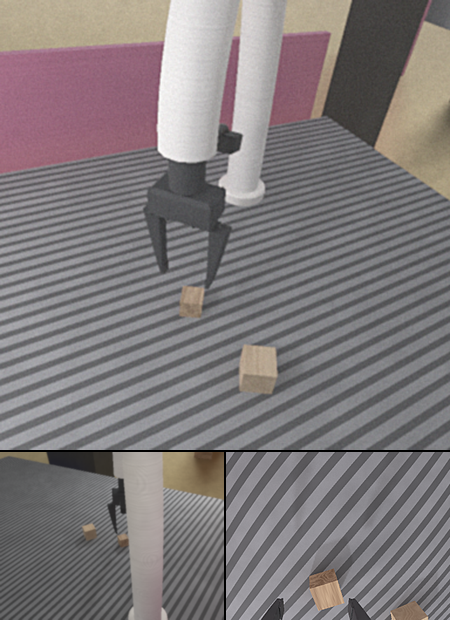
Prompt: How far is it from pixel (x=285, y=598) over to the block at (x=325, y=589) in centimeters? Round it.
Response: ~6 cm

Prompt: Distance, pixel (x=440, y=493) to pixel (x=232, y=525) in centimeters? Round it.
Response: ~25 cm

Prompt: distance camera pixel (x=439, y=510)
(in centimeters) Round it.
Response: ~22 cm

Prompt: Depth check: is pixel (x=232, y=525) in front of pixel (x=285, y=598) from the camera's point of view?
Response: yes

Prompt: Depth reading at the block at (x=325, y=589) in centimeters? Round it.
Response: ~19 cm

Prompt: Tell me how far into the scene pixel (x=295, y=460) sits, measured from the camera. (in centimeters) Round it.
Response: ~18 cm

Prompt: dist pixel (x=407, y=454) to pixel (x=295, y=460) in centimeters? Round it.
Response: ~13 cm

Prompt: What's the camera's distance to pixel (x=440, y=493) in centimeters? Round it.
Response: ~21 cm

